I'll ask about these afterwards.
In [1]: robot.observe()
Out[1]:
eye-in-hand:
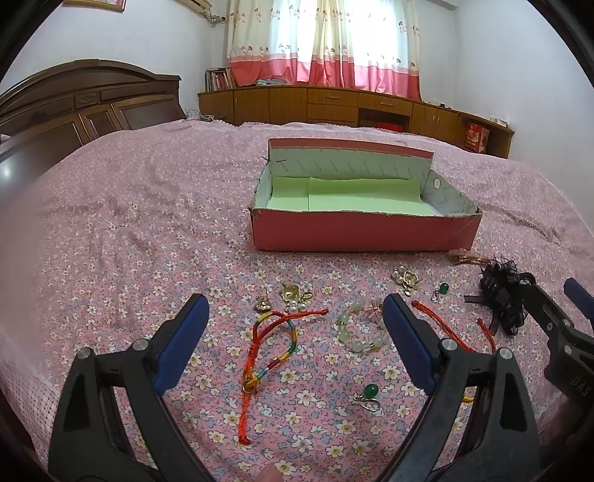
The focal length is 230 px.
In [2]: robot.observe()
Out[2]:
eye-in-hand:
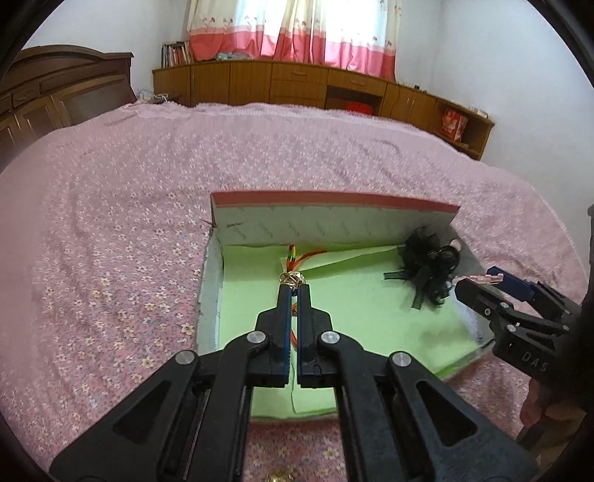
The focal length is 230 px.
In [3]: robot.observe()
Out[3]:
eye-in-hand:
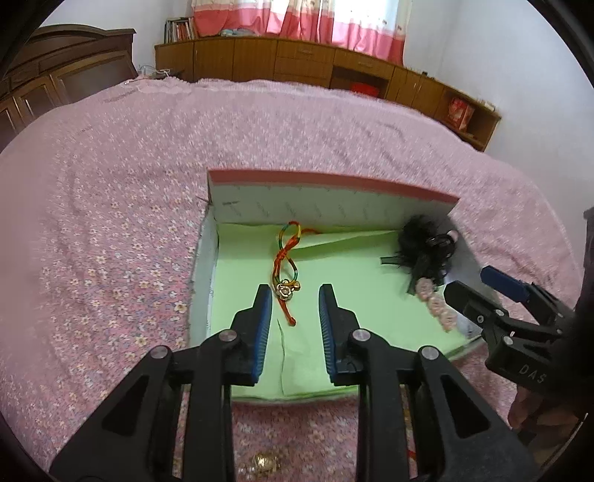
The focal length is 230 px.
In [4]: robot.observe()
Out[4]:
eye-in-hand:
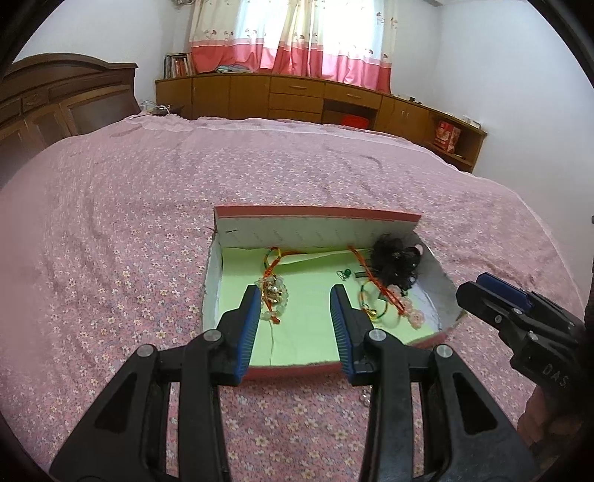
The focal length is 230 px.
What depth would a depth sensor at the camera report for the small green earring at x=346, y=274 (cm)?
29.1
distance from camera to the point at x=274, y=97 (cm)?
182.3
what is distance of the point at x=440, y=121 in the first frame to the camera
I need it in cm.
174.7
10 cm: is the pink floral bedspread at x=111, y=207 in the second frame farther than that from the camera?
yes
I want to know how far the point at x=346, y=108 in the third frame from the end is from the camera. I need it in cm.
196.7
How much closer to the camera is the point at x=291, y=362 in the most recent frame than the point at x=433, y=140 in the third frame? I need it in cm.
27.8
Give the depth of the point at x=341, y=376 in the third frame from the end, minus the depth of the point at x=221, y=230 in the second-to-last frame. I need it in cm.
-16.1
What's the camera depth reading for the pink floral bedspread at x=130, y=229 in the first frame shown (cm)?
25.7
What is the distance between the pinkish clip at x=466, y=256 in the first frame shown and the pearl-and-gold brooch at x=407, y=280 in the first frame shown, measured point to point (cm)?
9.7
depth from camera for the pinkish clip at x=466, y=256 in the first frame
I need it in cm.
21.4
